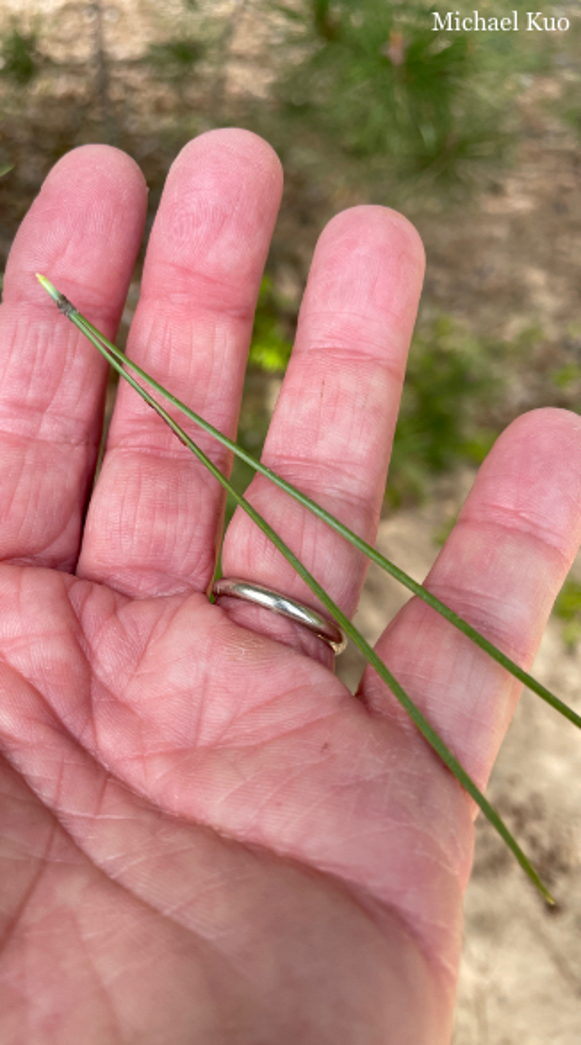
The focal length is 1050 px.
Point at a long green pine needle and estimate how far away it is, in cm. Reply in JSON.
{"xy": [321, 598], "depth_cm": 15.2}
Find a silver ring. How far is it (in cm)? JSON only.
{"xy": [284, 608], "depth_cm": 16.3}
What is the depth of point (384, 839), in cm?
14.0
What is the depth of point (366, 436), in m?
0.176
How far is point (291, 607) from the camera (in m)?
0.162
